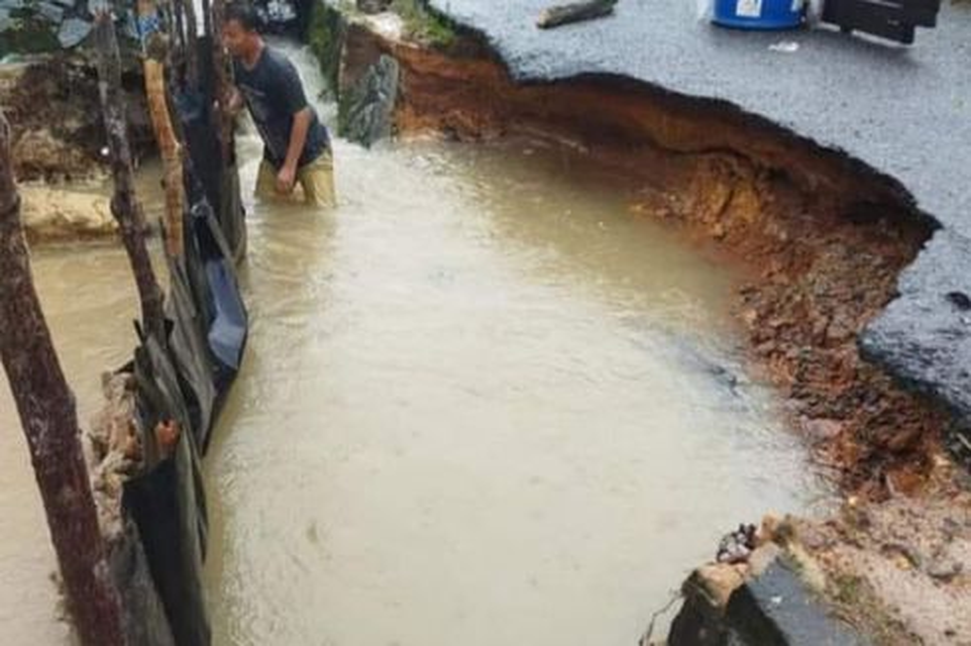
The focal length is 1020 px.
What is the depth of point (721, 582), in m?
3.410
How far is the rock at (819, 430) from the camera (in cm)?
518.4
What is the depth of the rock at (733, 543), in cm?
377.5
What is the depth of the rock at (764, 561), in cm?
333.0
